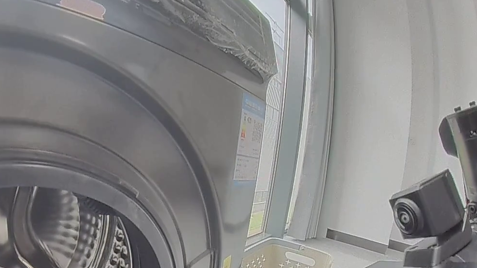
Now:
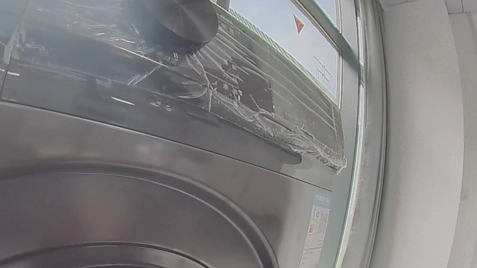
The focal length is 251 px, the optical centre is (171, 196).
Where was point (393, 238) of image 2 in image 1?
[342, 182]
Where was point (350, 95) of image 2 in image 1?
[298, 43]
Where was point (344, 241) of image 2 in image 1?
[295, 185]
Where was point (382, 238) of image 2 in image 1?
[332, 182]
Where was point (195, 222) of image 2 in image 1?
[101, 103]
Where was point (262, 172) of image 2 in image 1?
[176, 57]
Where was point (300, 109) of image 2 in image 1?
[219, 5]
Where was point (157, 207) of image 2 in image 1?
[54, 81]
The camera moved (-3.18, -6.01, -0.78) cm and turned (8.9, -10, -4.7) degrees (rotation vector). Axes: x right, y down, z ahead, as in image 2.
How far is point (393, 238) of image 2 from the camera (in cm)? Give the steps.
Same point in image 1: (342, 182)
Lens distortion: too large to triangulate
Estimated depth ≈ 167.2 cm
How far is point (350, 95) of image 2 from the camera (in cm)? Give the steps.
Same point in image 1: (298, 43)
Lens distortion: too large to triangulate
Estimated depth ≈ 168.9 cm
